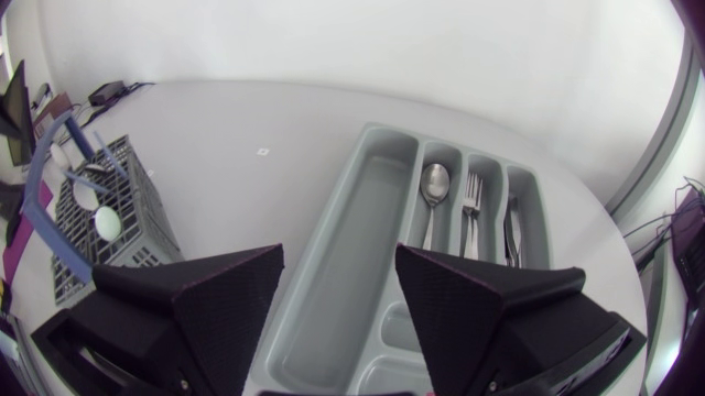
The distance of the fork at (472, 205) from the spot at (518, 89) is about 36.0 cm.
Measured from the camera, the closer of the spot at (208, 112) and the spoon at (434, 183) is the spoon at (434, 183).
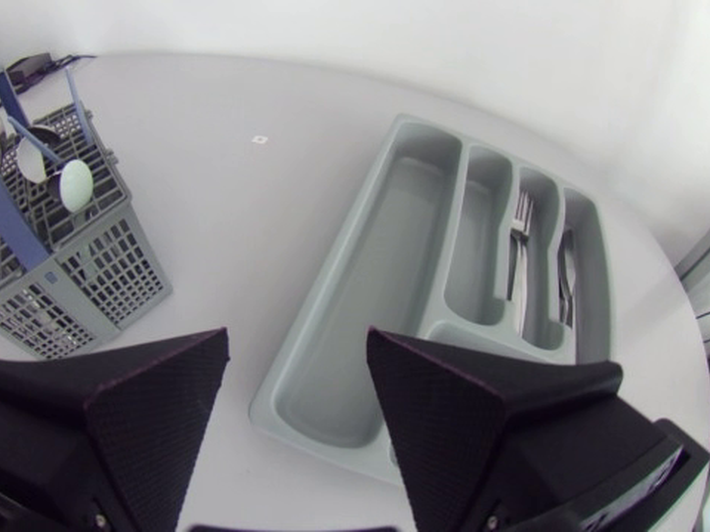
The distance of the spot at (243, 439) from the grey drawer organizer at (389, 296) is about 16.9 cm.
Measured from the camera, the closer of the spot at (428, 296) and the grey drawer organizer at (389, 296) is the spot at (428, 296).
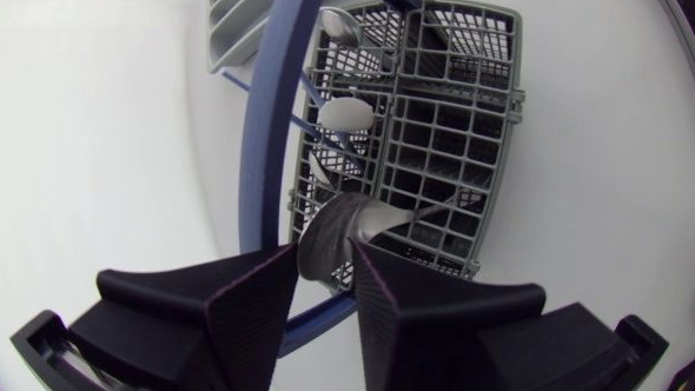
The distance of the spot at (128, 257) from the spot at (219, 97) is about 38.7 cm.
Measured from the camera, the closer of the silver utensil at (338, 221) and the spot at (253, 61) is the silver utensil at (338, 221).
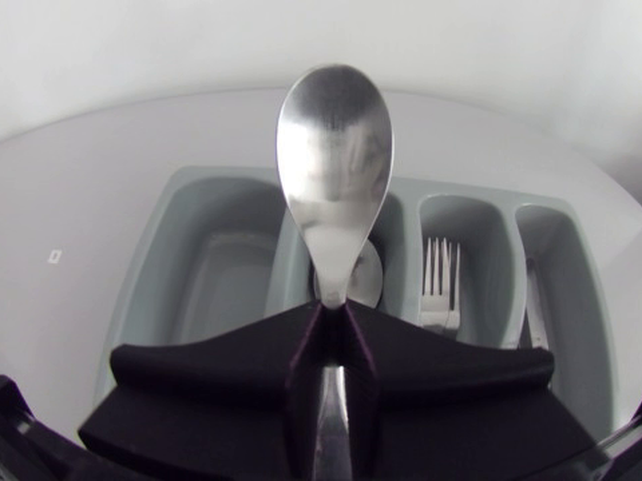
The distance of the spoon at (335, 147) from the spot at (224, 95) is about 33.0 cm.
Measured from the camera, the closer of the spoon at (335, 147) and the spot at (573, 329) is the spoon at (335, 147).
